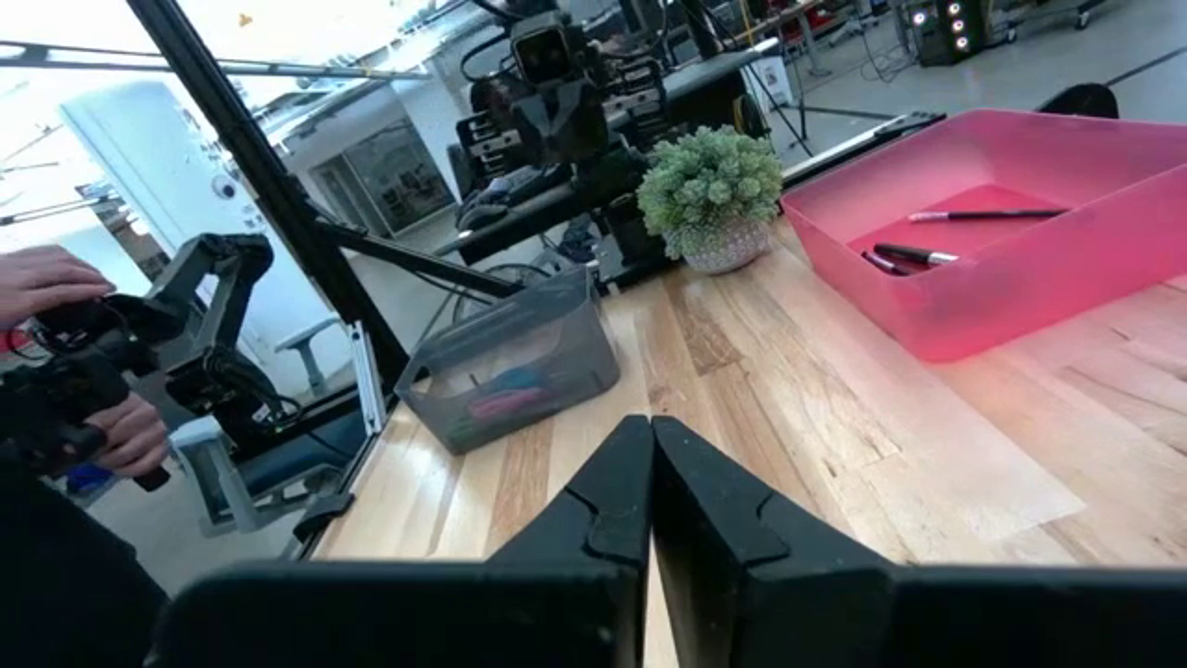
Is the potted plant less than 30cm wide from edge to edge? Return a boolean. true
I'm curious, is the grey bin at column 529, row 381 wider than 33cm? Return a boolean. false
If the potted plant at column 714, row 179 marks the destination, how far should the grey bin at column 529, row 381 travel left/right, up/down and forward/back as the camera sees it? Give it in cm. 17.0cm to the right, 18.8cm up and 4.0cm forward
